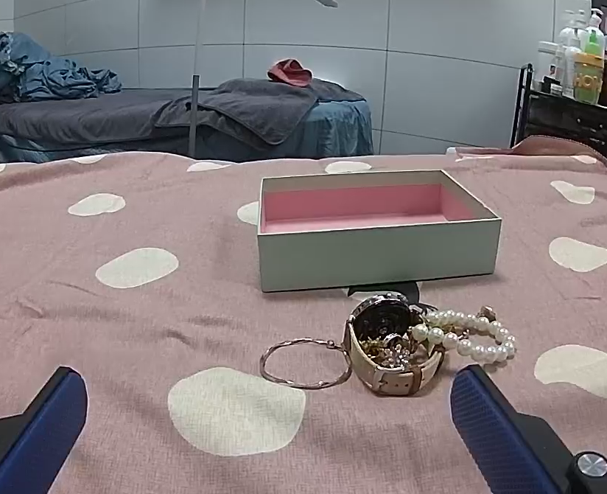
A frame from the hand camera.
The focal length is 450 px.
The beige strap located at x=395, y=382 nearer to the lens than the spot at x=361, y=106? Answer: yep
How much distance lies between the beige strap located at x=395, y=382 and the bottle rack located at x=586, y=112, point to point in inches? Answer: From the beige strap located at x=395, y=382 to the bottle rack located at x=586, y=112 it is 39.9in.
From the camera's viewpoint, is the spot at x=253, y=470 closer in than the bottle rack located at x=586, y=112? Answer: yep
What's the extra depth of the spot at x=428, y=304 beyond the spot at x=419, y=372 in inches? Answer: Depth-wise, the spot at x=428, y=304 exceeds the spot at x=419, y=372 by 3.8in.
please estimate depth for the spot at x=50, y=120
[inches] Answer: The spot at x=50, y=120 sits 52.4in from the camera.
